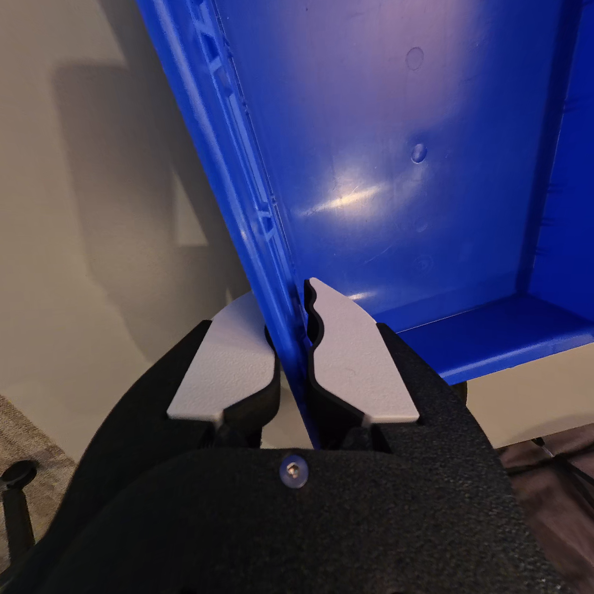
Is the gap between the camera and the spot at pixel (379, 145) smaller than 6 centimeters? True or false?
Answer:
False.
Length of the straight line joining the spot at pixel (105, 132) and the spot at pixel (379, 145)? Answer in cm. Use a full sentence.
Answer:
The straight-line distance between the spot at pixel (105, 132) and the spot at pixel (379, 145) is 15.0 centimeters.
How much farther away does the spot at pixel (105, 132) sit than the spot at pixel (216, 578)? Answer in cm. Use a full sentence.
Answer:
The distance from the camera to the spot at pixel (105, 132) minus the distance to the spot at pixel (216, 578) comes out to 9.2 centimeters.
